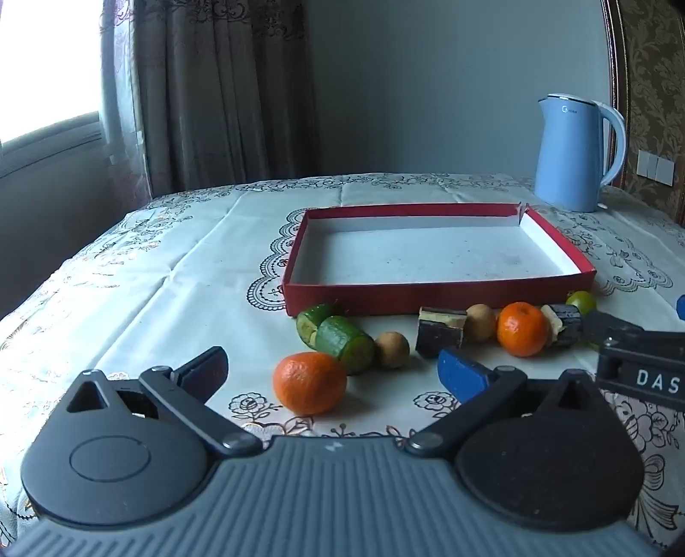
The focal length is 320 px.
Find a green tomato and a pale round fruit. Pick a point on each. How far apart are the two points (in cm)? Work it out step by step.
Green tomato: pixel (583, 300), depth: about 21.8 cm
Pale round fruit: pixel (391, 345), depth: about 21.4 cm
Difference in the image plane: about 18.3 cm
Depth difference = 21.8 - 21.4 = 0.4 cm
Straight-line distance = sqrt(difference in the image plane^2 + depth difference^2) = sqrt(18.3^2 + 0.4^2) = 18.3 cm
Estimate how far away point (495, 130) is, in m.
1.040
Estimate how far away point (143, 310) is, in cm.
29.7
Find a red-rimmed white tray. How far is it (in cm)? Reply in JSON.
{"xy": [372, 260], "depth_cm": 35.6}
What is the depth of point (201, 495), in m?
0.043
